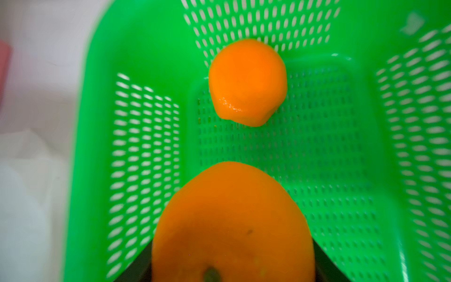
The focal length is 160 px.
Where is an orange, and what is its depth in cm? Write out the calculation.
Pixel: (248, 84)
Edges: (209, 71), (286, 92)
Size in the image = √((286 - 209)² + (92 - 71)²) = 80 px
Physical size ≈ 7.2 cm
Depth = focal length · physical size / size in the image = 160 · 7.2 / 80 = 14.4 cm
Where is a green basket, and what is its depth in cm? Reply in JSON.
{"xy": [353, 145], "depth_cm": 15.8}
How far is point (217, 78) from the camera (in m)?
0.139
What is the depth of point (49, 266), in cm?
20.0
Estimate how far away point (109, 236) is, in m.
0.110
